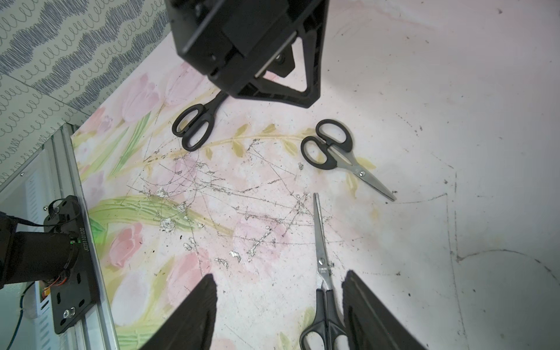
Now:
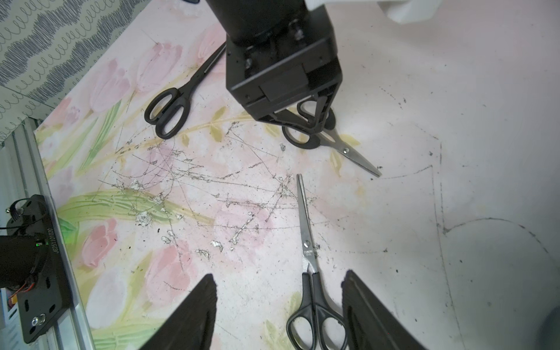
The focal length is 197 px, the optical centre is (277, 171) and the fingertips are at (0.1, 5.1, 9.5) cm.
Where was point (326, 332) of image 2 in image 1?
[338, 348]
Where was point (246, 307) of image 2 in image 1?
[261, 318]
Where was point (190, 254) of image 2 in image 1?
[210, 262]
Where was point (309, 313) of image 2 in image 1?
[322, 328]
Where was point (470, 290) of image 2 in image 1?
[483, 321]
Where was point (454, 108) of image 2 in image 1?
[470, 138]
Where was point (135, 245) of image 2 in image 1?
[158, 249]
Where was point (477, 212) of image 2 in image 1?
[491, 242]
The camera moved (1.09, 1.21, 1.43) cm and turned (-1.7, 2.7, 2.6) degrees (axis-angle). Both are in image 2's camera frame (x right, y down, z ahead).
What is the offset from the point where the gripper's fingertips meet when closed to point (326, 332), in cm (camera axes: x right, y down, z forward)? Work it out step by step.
In image 1: (338, 348)
Lens distortion: small
Corrected for the turn = (338, 348) rotated by (1.7, -2.7, -2.6) degrees = (334, 333)
Disparity in x = 334 − 326 = 8 px, too small to triangulate
Depth ≈ 17.3 cm
Right of the camera ≈ 4.4 cm
Down from the camera ≈ 13.3 cm
From the fingertips = (right, down, depth) − fingertips = (4.4, 13.3, 17.3) − (0.1, 5.1, 9.5) = (4.3, 8.2, 7.8) cm
Between the fingers? no
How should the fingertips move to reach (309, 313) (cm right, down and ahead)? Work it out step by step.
In image 1: (322, 328)
Lens distortion: small
Corrected for the turn = (322, 328) rotated by (1.7, -2.7, -2.6) degrees = (318, 315)
Disparity in x = 318 − 309 = 9 px, too small to triangulate
Depth ≈ 17.4 cm
Right of the camera ≈ 2.9 cm
Down from the camera ≈ 11.8 cm
From the fingertips = (right, down, depth) − fingertips = (2.9, 11.8, 17.4) − (0.1, 5.1, 9.5) = (2.8, 6.7, 7.9) cm
Between the fingers? no
